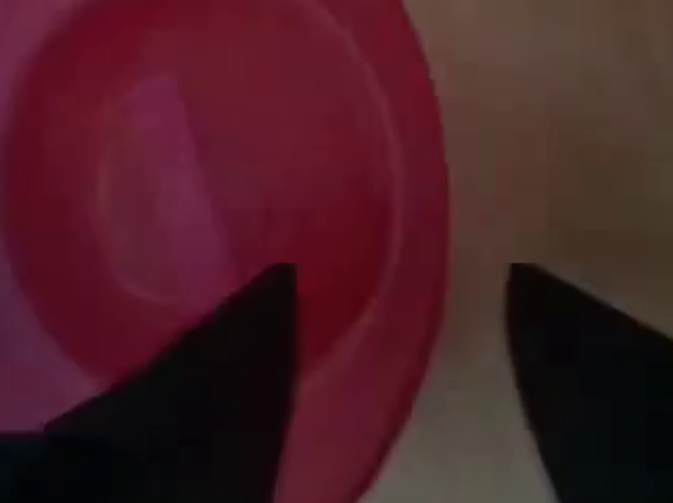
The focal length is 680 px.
need the TCP aimed at the magenta bowl located at (74,153), camera frame up or down?
[A] down [B] up
B
Measured only along the gripper's pointing direction, how far away from the fingertips is the magenta bowl located at (74,153)?
[A] 4.3 cm [B] 2.1 cm [C] 18.5 cm [D] 8.9 cm
A
L/R offset to the magenta bowl located at (74,153) from the tips?
[A] right by 7.0 cm [B] left by 7.0 cm
B
